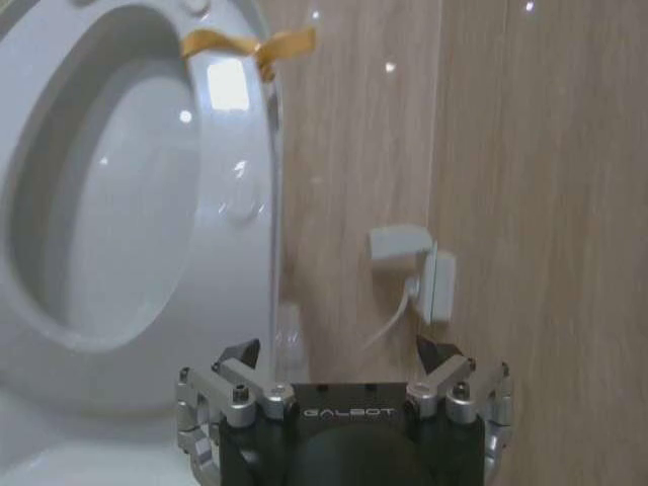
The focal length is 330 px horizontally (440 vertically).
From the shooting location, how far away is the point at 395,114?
68.6 cm

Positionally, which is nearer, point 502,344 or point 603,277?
point 603,277

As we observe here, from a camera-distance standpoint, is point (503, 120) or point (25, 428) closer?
point (25, 428)

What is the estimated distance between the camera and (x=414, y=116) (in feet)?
2.25

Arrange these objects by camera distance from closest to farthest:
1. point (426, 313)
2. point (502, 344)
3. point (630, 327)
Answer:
point (630, 327) < point (502, 344) < point (426, 313)

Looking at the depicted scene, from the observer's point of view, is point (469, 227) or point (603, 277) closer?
point (603, 277)

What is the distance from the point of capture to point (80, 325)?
0.37 meters

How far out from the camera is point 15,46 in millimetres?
367

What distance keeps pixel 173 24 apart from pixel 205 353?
29.6 centimetres

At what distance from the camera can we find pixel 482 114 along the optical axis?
0.57 meters

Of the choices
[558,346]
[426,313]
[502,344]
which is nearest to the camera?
[558,346]

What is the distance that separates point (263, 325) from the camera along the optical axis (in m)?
0.31

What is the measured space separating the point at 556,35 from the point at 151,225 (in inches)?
20.71

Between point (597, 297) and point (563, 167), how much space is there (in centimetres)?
12.0

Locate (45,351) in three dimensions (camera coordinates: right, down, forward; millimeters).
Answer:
(-282, 80, 319)

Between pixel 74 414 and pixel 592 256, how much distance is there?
0.55 metres

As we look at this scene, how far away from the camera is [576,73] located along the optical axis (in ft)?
1.18

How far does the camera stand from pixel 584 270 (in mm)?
341

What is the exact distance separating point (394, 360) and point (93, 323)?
54.7 cm

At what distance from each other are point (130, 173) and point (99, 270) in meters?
0.10

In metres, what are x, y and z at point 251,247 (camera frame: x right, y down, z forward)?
(-0.076, 0.001, 0.324)

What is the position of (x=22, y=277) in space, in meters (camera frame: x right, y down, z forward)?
(-0.324, 0.026, 0.339)

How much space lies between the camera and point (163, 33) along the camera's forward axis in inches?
16.00
